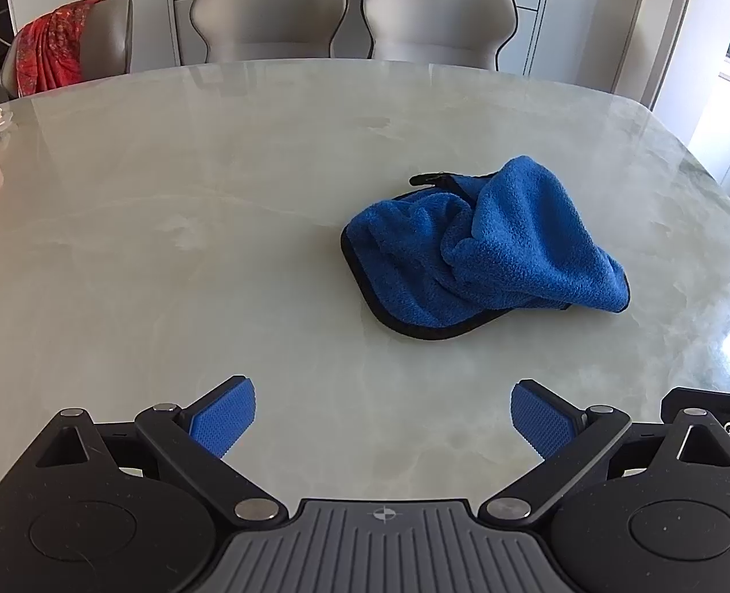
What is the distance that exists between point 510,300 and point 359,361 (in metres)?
0.12

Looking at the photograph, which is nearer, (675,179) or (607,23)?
(675,179)

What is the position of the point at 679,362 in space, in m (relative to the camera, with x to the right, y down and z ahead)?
(0.269, 0.060, 0.296)

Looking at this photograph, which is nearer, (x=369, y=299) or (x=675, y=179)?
(x=369, y=299)

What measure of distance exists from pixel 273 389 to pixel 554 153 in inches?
17.78

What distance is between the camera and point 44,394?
0.867 ft

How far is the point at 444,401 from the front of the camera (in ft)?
0.92

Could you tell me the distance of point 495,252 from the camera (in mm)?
293

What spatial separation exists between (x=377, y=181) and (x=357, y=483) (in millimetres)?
302

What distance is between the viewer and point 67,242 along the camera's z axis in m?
0.37

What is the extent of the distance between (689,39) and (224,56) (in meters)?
1.51

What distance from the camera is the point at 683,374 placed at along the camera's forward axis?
0.29m

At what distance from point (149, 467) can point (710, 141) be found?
2.19 m

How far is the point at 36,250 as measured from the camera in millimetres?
363

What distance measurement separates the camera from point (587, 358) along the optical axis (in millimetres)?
302

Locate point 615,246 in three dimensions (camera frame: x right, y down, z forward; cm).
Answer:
(25.6, -5.0, 38.8)

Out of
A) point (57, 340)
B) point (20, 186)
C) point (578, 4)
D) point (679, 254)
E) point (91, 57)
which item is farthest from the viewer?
point (578, 4)

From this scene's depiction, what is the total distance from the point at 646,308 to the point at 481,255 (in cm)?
18.4

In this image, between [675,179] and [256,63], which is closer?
[675,179]

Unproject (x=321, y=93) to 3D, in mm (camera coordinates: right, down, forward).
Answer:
(-65, -294, 577)

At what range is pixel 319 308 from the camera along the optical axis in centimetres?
32.9

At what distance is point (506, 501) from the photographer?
0.06 meters

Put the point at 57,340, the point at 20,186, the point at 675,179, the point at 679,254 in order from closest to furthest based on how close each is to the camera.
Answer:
the point at 57,340 → the point at 679,254 → the point at 20,186 → the point at 675,179
